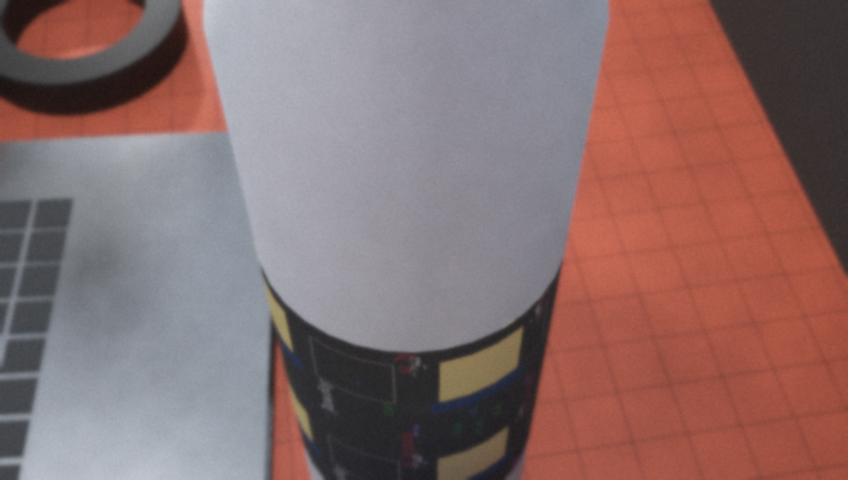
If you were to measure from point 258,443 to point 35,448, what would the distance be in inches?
3.45

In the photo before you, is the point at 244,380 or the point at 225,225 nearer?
the point at 244,380

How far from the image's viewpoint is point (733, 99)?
51.9 cm

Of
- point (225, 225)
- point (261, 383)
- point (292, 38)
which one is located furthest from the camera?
point (225, 225)

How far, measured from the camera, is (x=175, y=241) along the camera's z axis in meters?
0.45

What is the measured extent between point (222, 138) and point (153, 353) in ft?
0.40

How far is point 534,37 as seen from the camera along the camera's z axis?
18.9 centimetres

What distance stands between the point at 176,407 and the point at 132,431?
0.02 metres

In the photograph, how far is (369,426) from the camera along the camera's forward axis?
0.953 ft

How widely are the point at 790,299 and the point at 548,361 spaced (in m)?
0.12

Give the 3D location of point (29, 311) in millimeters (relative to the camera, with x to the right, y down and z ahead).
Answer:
(-170, 31, 426)

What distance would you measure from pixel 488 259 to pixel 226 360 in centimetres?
21.5

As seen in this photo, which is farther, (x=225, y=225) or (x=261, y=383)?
(x=225, y=225)

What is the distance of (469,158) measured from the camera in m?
0.20

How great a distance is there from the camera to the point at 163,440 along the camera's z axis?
39.1 centimetres

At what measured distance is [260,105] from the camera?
195 millimetres

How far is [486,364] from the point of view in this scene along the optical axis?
0.27 m

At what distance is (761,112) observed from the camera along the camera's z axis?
1.685 ft

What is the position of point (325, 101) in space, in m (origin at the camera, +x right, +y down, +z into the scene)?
(-0.019, -0.026, 0.188)

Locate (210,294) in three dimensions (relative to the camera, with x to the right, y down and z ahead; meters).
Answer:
(-0.093, 0.024, 0.432)

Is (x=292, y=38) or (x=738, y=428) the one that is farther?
(x=738, y=428)

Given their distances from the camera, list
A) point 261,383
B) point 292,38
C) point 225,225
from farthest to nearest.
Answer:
1. point 225,225
2. point 261,383
3. point 292,38

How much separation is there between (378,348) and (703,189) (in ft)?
0.92
